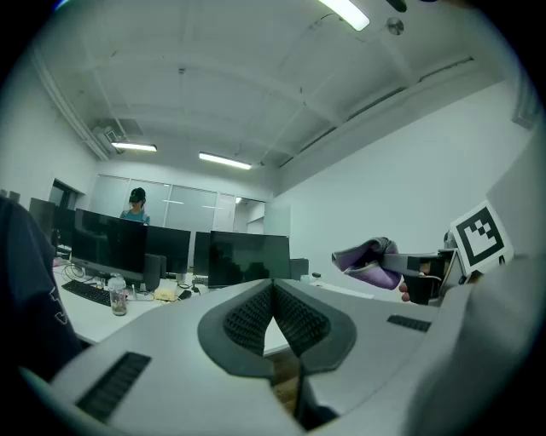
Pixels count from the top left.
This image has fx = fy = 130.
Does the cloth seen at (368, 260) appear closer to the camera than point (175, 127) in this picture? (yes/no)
Yes.

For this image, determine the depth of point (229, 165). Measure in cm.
Around 367.4 cm.

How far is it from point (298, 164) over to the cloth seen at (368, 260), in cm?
367.9 cm

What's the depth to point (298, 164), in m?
Estimated at 3.480 m.

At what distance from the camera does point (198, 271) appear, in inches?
Depth: 39.7 in.

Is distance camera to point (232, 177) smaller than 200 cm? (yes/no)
No.

